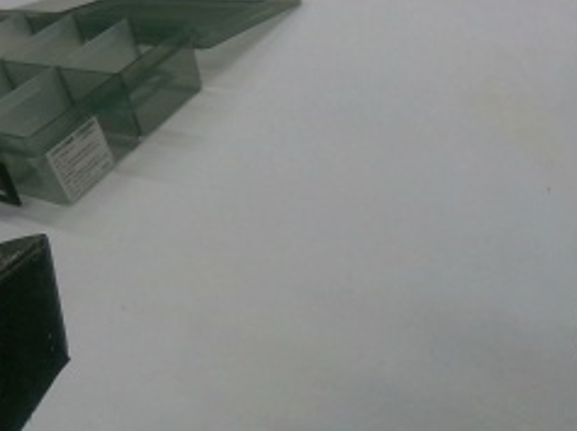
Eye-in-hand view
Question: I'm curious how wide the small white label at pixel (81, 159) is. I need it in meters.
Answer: roughly 0.031 m

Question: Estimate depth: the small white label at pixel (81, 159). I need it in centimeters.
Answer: roughly 26.3 cm

